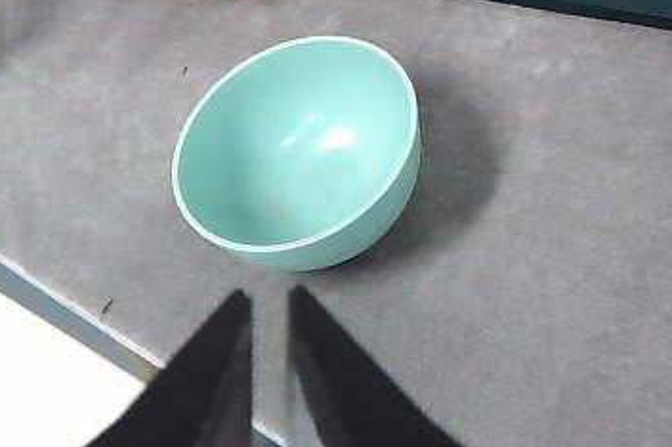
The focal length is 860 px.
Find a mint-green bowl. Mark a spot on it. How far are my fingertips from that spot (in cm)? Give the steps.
Where the fingertips would meet: at (272, 317), depth ≈ 12.3 cm
Mint-green bowl: at (298, 151), depth ≈ 44.3 cm
Ahead = object depth − fingertip depth = 44.3 − 12.3 = 32.0 cm
Right of the fingertips ≈ 1.6 cm
Down from the fingertips ≈ -0.8 cm
Total distance = √(ahead² + right² + down²) = √(32.0² + 1.6² + (-0.8)²) = 32.0 cm
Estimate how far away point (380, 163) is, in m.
0.42
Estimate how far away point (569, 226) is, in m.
0.37
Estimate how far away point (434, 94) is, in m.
0.45
